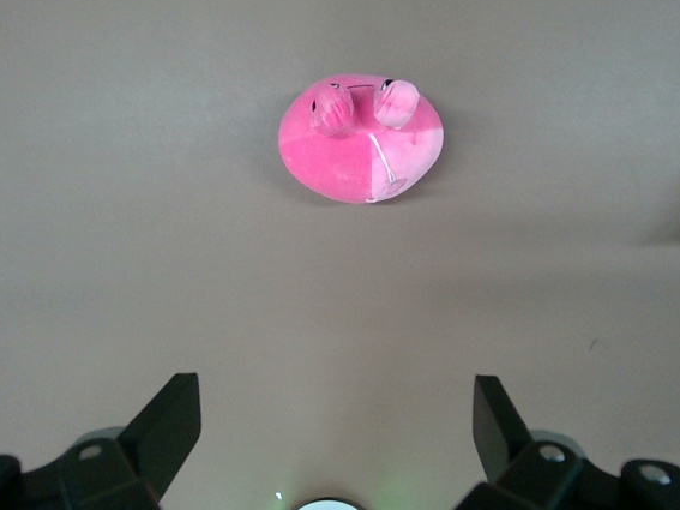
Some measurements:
Quick sanity check: is the toy at (x=360, y=135) closer than 70cm to the end effector tips? Yes or no?
Answer: yes
